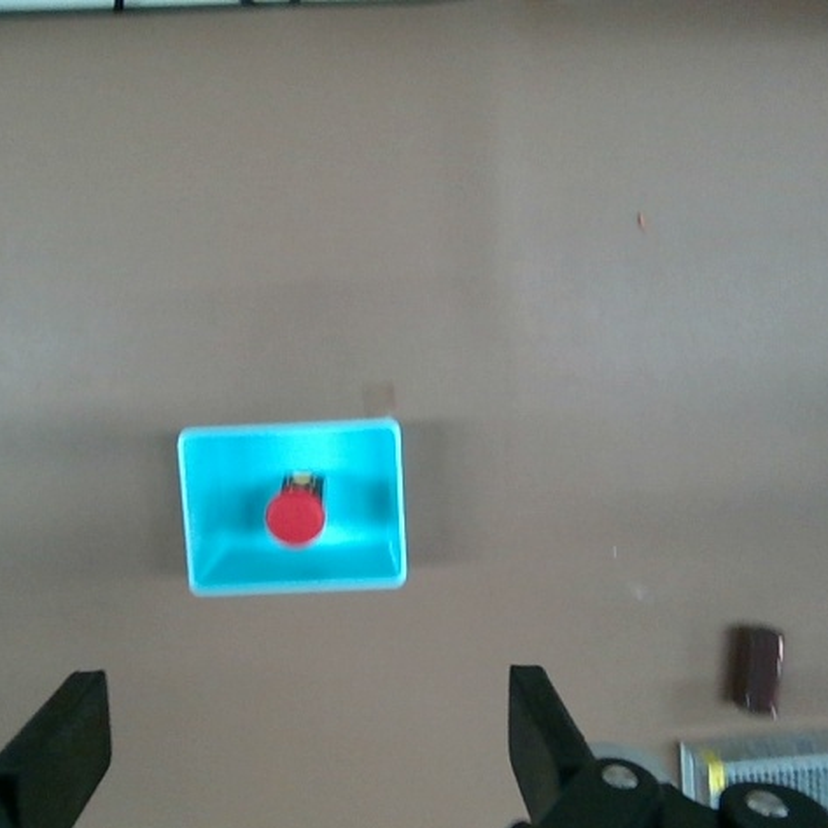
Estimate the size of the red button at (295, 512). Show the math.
Physical span ≈ 3.9 cm
Edges: (295, 489), (295, 547)
Apparent span = 547 - 489 = 58 px
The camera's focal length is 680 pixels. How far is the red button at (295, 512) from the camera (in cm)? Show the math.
Depth = focal length · physical span / apparent span = 680 · 3.9 / 58 = 45.7 cm
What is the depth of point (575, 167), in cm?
48.4
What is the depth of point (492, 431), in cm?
50.6
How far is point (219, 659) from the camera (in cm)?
52.9
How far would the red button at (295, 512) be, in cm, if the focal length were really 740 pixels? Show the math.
Depth = focal length · physical span / apparent span = 740 · 3.9 / 58 = 49.8 cm
